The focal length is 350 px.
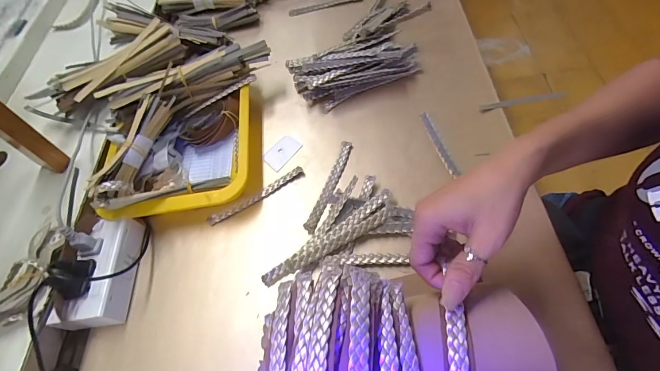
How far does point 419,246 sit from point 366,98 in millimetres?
297

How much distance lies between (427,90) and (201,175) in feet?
1.122

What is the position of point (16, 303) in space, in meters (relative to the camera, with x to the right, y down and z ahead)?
(-0.327, 0.123, 0.367)

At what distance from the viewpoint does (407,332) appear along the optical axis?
0.248m

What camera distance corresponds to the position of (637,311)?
27.4cm

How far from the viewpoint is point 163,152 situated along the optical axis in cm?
47.3

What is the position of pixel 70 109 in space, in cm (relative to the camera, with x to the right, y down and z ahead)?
(-37.1, -10.9, 50.4)

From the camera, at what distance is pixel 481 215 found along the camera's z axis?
26.2cm

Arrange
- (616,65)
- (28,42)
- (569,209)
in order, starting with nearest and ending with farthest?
(569,209) → (28,42) → (616,65)

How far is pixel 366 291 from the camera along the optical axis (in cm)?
24.6

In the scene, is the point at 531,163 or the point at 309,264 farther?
the point at 309,264

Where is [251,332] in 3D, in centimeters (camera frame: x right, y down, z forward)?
(-8.4, 15.8, 37.8)

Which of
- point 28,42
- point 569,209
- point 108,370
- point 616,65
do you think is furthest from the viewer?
point 616,65

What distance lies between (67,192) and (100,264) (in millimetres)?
102

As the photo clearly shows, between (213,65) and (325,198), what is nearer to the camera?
(325,198)

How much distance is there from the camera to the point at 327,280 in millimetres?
259

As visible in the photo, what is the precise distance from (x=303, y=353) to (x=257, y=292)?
17.7 centimetres

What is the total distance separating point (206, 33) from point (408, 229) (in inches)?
18.56

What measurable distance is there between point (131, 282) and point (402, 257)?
316 millimetres

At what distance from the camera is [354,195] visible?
0.434 meters

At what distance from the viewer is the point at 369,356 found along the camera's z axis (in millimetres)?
219

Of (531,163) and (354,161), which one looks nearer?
(531,163)

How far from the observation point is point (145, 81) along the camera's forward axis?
19.20 inches
